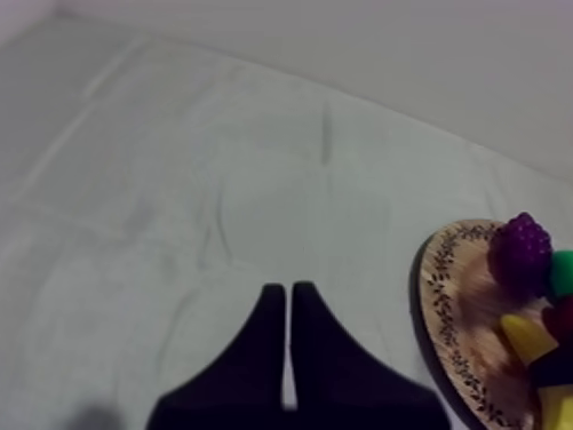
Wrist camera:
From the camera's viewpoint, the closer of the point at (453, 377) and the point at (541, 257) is the point at (453, 377).
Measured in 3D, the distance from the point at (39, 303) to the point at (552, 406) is 16.5 in.
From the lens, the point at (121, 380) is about 10.6 in away.
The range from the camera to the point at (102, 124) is 17.9 in.
